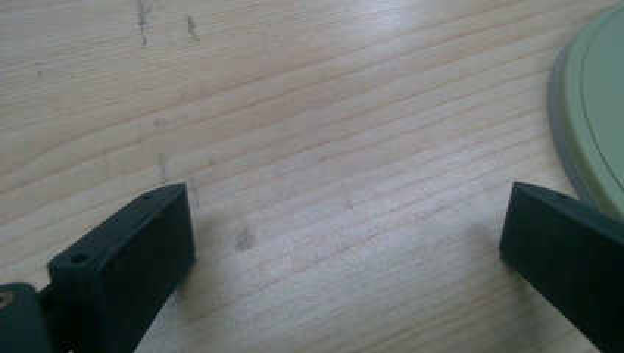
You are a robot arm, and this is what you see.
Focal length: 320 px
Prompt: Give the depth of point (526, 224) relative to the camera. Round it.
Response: 8 centimeters

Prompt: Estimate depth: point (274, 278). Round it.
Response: 10 centimeters

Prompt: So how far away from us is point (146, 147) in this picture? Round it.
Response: 12 centimeters

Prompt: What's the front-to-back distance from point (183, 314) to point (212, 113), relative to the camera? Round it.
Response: 3 centimeters

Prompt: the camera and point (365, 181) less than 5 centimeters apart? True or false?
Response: false

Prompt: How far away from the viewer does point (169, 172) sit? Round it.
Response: 11 centimeters

